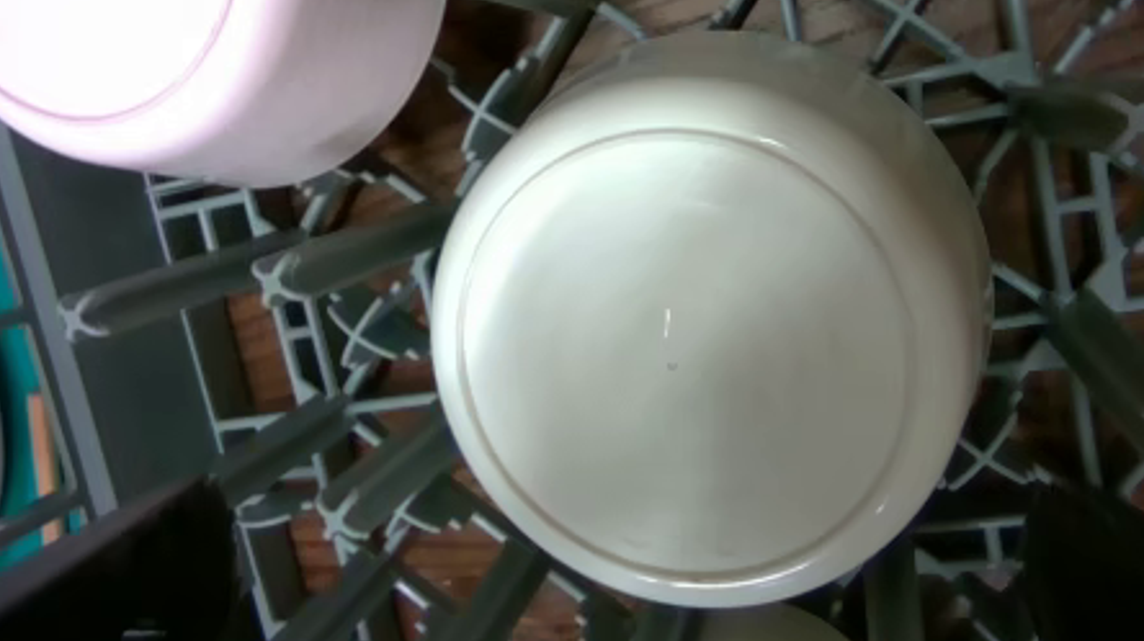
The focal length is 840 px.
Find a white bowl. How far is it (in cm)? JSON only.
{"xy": [715, 307], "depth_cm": 14.1}
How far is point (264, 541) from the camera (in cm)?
27.7
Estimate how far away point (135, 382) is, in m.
0.244
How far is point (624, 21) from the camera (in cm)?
21.6
